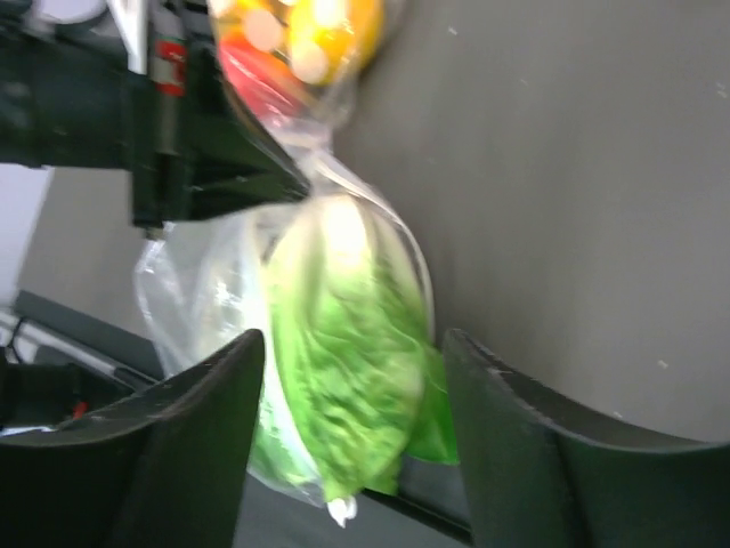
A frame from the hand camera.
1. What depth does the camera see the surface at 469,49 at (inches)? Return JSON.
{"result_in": 13.0}
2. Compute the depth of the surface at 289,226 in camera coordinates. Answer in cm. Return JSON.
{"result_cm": 26.7}
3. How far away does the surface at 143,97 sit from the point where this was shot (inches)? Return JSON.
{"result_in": 6.7}
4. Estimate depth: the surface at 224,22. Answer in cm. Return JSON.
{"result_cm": 33.3}
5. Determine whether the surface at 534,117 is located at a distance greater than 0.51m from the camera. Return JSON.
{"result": false}
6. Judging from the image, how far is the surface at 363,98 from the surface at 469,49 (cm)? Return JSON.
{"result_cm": 9.1}
